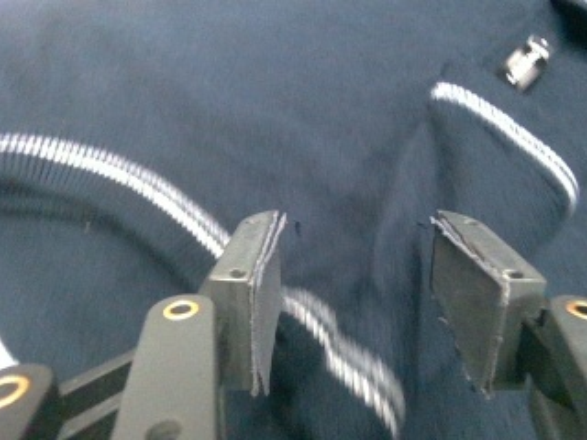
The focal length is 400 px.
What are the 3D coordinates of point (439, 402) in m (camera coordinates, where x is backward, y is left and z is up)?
(-0.109, -0.041, -0.051)

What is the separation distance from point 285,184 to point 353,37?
4.11 inches

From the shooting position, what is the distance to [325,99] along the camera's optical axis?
0.186 metres

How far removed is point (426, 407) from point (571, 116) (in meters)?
0.185

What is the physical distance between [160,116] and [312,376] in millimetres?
123

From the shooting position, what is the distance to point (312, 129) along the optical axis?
0.176 meters

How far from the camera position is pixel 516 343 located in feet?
0.235

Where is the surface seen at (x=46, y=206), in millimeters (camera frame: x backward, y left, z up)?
(-135, 81, 5)

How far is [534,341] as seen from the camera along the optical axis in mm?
66

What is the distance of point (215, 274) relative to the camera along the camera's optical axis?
76 millimetres

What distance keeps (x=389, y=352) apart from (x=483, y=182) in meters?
0.090

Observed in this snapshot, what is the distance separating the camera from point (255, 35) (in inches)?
8.11

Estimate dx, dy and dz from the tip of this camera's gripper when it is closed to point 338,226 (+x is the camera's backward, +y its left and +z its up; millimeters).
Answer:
(-35, -1, 5)

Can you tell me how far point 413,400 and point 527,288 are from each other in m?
0.054

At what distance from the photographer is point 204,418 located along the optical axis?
49 millimetres

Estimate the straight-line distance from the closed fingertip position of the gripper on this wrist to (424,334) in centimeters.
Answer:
3.7

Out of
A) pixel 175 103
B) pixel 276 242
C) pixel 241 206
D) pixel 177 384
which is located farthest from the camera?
pixel 175 103

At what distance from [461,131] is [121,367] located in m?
0.161

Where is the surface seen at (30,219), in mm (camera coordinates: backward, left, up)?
(-132, 84, 0)

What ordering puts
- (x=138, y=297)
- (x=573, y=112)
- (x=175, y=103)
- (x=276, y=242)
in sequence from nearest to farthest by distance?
(x=276, y=242), (x=138, y=297), (x=175, y=103), (x=573, y=112)

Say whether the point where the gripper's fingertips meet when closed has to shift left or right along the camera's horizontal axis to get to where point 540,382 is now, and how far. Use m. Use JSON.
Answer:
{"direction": "right", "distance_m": 0.026}

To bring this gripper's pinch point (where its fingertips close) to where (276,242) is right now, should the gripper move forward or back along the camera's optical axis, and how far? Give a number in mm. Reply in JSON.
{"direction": "back", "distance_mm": 24}

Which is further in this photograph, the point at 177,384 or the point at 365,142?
the point at 365,142

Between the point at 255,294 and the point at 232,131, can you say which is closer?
the point at 255,294

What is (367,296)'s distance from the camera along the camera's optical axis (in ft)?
0.407

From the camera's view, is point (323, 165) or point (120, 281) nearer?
point (120, 281)

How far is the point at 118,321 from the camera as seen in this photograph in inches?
4.36
